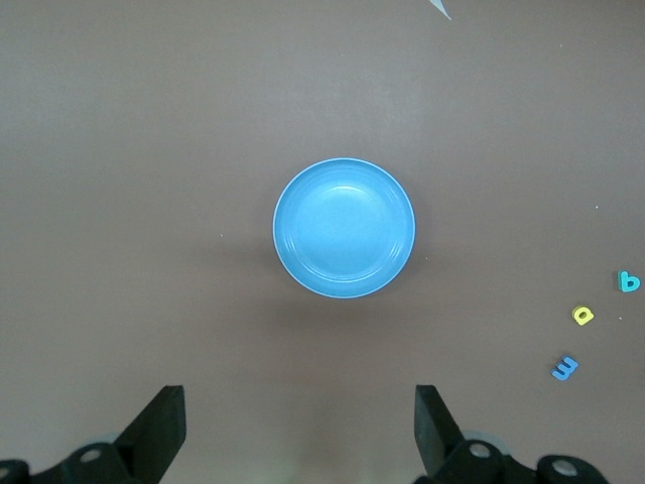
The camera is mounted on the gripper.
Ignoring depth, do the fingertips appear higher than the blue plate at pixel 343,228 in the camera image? No.
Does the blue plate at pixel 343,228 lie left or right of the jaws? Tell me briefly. Going by the photo, right.
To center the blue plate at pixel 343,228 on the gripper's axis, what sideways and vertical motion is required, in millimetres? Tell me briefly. Go 35 mm to the right and 53 mm up.
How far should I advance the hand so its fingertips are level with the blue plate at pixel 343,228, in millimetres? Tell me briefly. 401 mm from the fingertips.
